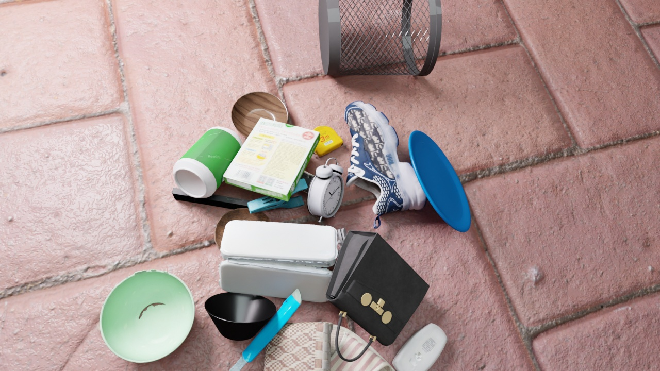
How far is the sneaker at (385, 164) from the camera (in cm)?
97.8
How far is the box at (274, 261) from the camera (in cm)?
87.0
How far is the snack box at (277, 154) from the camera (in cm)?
91.7
